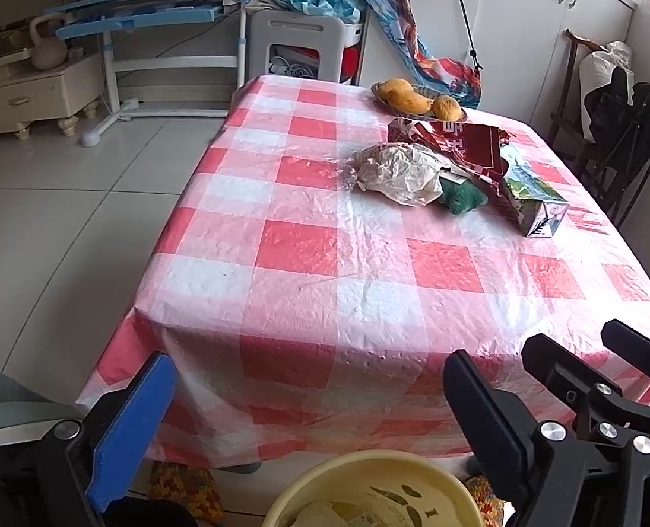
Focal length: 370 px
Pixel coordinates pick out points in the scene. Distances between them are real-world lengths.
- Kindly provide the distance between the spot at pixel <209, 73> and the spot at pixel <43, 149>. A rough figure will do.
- 81 centimetres.
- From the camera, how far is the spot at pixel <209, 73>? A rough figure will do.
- 143 centimetres.
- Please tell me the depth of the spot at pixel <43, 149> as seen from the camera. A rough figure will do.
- 114 centimetres.
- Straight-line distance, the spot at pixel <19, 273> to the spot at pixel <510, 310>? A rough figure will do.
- 103 centimetres.
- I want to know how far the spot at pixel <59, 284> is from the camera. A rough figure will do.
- 71 centimetres.
